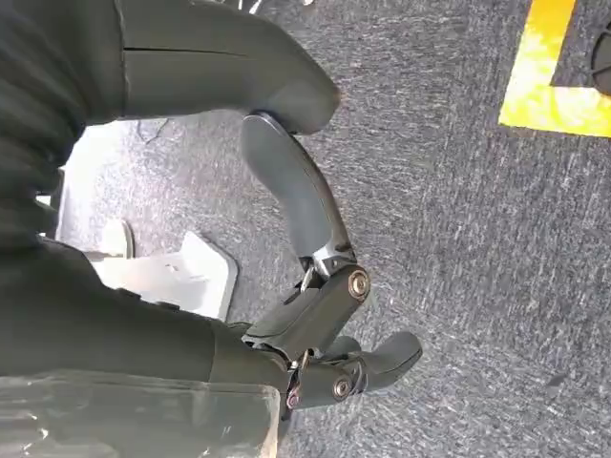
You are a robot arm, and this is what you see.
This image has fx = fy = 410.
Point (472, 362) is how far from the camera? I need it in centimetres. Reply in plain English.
It's about 57.9 centimeters away.

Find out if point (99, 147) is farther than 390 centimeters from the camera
nope

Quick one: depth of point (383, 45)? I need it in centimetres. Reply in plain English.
It's about 74.1 centimeters away.

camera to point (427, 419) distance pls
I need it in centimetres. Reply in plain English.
Roughly 62.3 centimeters from the viewpoint.

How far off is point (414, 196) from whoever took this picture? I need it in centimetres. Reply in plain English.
Close to 67.0 centimeters.

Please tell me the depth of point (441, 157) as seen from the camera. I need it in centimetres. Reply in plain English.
It's about 63.8 centimeters away.

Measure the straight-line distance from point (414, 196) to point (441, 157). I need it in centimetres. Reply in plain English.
Looks like 7.5 centimeters.

